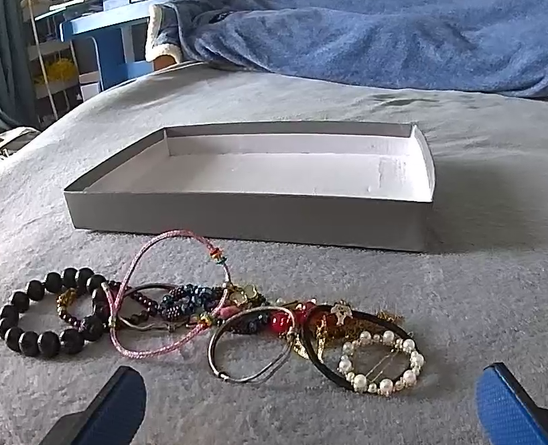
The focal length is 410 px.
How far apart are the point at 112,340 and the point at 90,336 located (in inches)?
0.63

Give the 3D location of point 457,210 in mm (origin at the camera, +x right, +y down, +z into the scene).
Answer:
(149, -12, 314)

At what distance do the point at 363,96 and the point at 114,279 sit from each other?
0.598 m

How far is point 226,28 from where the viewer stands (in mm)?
1069

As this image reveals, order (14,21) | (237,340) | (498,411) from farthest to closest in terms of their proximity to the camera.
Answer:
(14,21) → (237,340) → (498,411)

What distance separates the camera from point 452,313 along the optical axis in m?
0.206

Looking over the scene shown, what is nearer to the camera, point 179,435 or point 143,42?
point 179,435

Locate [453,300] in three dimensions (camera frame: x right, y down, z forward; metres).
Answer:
(0.102, 0.044, 0.216)

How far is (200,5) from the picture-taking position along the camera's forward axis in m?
1.167

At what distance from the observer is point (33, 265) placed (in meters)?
0.293

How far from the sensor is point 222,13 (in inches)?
44.78

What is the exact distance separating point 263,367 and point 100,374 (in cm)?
8.4

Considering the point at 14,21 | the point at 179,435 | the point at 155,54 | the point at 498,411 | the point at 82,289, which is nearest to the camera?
the point at 498,411

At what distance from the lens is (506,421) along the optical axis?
0.268ft

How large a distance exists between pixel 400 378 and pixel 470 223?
0.171 m

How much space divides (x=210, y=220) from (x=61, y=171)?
1.015 ft

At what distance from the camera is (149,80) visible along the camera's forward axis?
88.5 cm

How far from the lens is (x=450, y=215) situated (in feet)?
1.010

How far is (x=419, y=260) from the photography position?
0.256m

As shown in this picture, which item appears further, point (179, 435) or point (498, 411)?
point (179, 435)

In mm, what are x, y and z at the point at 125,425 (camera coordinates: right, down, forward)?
(-40, 51, 93)

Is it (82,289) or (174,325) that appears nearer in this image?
(174,325)

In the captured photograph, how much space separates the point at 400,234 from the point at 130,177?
11.23 inches
